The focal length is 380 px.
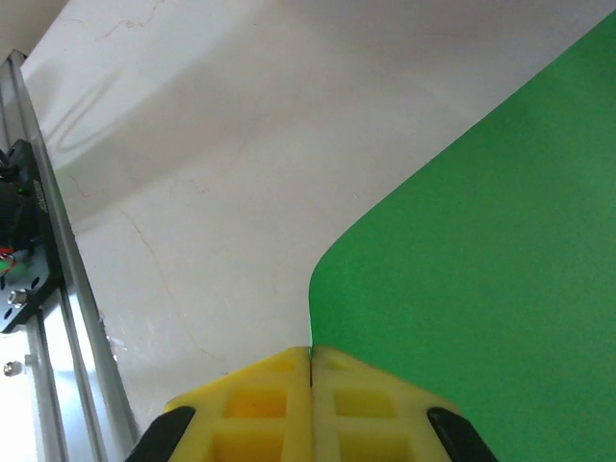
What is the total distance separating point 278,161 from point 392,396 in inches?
6.20

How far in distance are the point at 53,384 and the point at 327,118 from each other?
0.25 meters

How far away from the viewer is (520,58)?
15.7cm

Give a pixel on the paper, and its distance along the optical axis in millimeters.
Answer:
[481, 260], 134 millimeters

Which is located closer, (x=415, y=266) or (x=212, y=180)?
(x=415, y=266)

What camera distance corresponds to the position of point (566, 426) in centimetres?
10.9

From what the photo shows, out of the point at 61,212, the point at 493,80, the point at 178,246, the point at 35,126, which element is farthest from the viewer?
the point at 35,126

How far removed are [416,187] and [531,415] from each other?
89 mm

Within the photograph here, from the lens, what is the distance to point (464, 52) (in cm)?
17.0

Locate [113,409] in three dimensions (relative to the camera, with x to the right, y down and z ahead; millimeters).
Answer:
(-109, 101, 212)

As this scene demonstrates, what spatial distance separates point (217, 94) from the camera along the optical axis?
25.3 centimetres

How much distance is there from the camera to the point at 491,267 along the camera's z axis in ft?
0.43

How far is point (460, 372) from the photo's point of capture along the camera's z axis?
0.418ft

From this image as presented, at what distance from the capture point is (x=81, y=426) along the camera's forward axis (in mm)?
219

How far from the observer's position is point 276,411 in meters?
0.07

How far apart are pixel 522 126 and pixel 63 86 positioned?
0.43 metres

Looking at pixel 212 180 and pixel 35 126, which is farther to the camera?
pixel 35 126

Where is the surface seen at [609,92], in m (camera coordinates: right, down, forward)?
(0.106, -0.048, 0.131)
